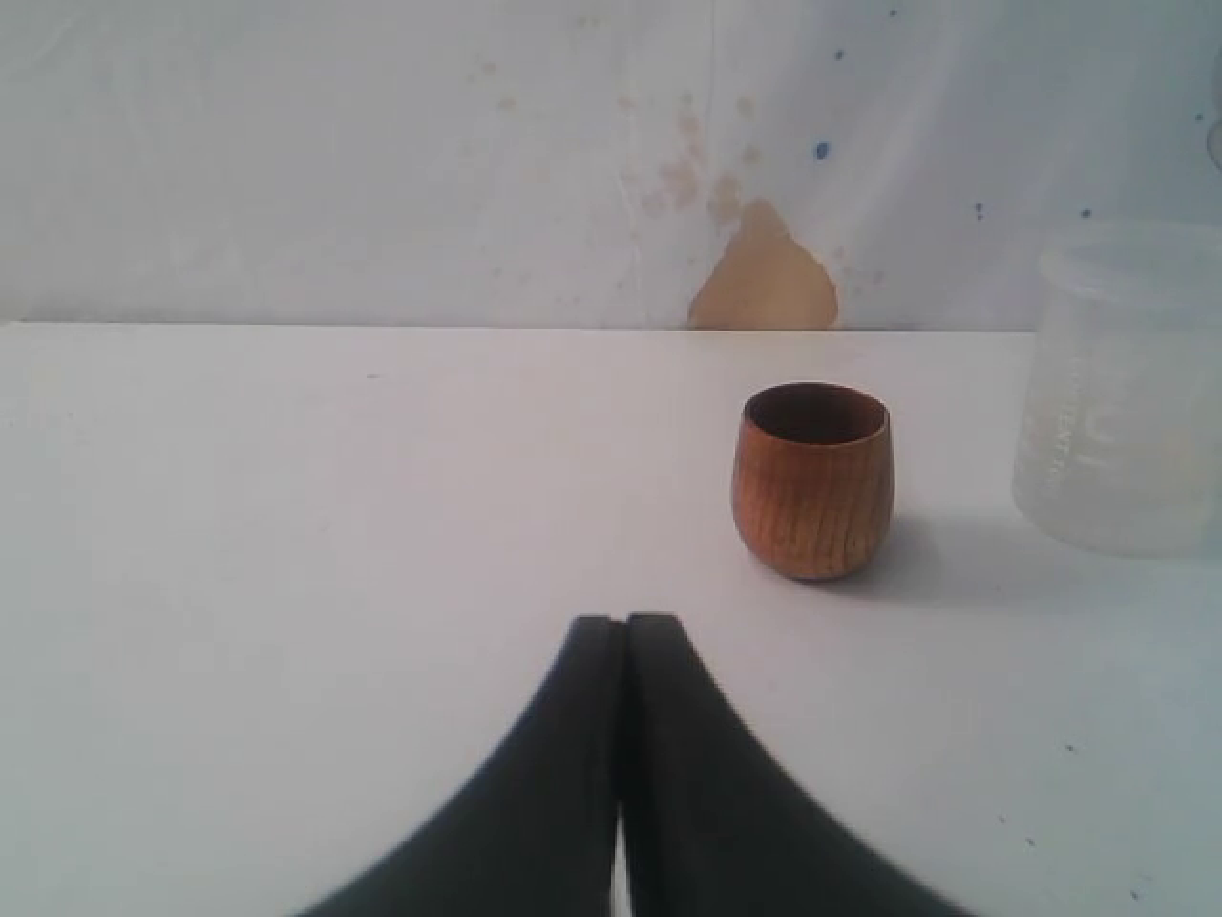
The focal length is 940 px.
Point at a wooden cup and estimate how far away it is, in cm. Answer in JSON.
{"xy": [814, 480], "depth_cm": 41.4}
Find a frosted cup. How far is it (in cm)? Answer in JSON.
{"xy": [1127, 390], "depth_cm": 43.3}
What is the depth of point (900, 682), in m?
0.389
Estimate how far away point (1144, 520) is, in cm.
45.7
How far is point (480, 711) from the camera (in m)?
0.382
